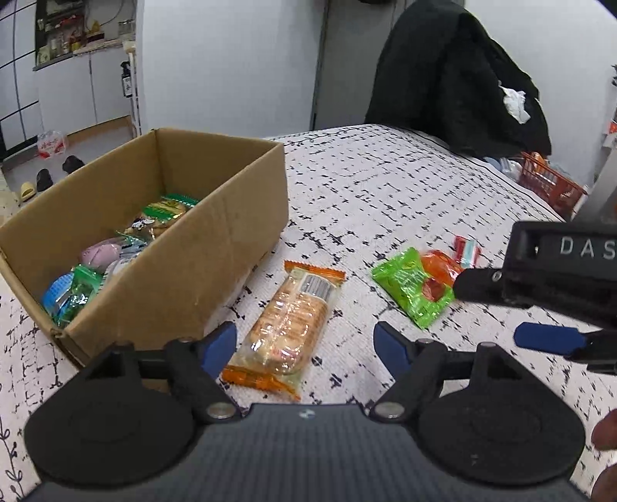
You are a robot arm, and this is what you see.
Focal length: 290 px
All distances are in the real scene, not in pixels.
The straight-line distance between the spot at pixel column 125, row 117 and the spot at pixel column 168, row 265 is 95 in.
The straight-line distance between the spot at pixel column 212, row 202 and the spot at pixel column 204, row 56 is 48 in.
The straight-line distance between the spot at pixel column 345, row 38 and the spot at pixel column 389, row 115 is 37 in.
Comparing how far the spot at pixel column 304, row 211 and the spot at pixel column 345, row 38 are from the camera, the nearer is the spot at pixel column 304, row 211.
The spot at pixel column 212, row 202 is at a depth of 6 in.
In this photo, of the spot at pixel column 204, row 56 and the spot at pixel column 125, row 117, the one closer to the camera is the spot at pixel column 204, row 56.
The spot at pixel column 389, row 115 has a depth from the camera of 20 in.
